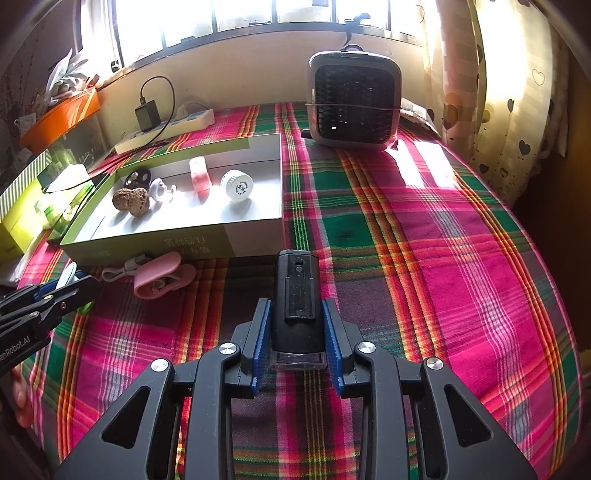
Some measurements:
(1) How far does the box at pixel (254, 236) lie from the point of view of this shot? Report lengths in cm.
Solution: 15.0 cm
(2) How far does the small fan heater at pixel (354, 99) lie from the point of view of this shot? Report lengths in cm.
Solution: 21.7 cm
(3) How far does the spot at pixel (144, 222) lie from the point of view of this shot? Report lengths in cm.
Solution: 20.4 cm
(4) How far does the spot at pixel (370, 422) lie from the point of view of this shot? Report lengths in cm.
Solution: 4.7 cm
(5) How far does the spot at pixel (420, 383) lie from the point of view of this shot? Report lengths in cm.
Solution: 6.2 cm
